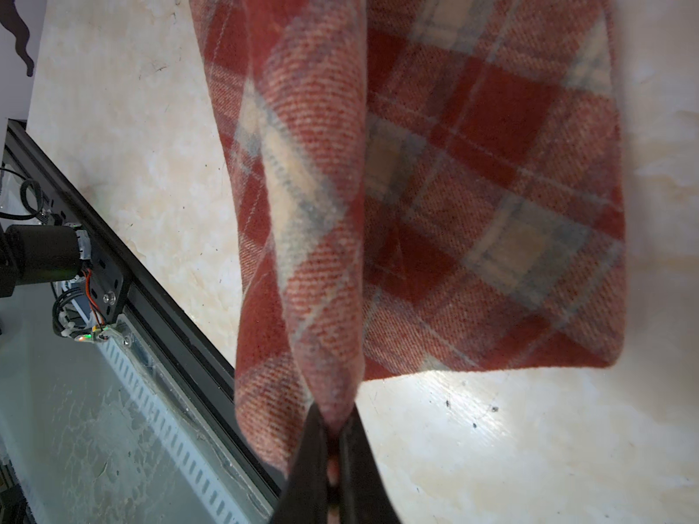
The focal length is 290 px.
**How much depth separates the spot at pixel [592, 407] from the spot at pixel [128, 51]?**
Looks like 14.4 centimetres.

**How much depth separates the spot at pixel [577, 471] from the spot at pixel [462, 498]?**
Looks like 2.5 centimetres.

**How far does the spot at pixel [451, 311] lie from the point of view of this shot?**
Estimated at 15.5 centimetres.

**Along the viewing direction, how far away is the spot at pixel [437, 172]?**
Somewhere near 15.7 centimetres.

**Estimate how far from the lens the spot at pixel [417, 67] is.**
Its depth is about 15.3 centimetres.

**Give me the direct distance from the spot at pixel [451, 311] to the spot at pixel [592, 407].**
It's about 8.4 centimetres.

**Distance from the spot at pixel [417, 67] to the spot at pixel [437, 172]?**
Just about 5.3 centimetres.

